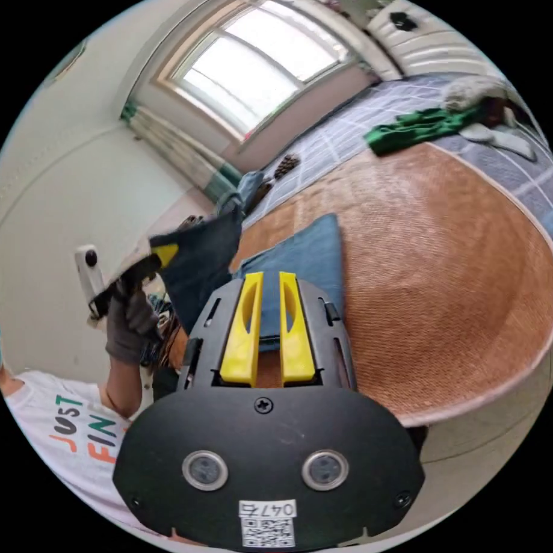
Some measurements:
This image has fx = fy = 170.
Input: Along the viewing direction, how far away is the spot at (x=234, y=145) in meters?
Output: Roughly 1.98 m.
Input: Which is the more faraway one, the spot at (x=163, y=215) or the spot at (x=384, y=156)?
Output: The spot at (x=163, y=215).
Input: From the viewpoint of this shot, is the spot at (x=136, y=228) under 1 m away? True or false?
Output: False.
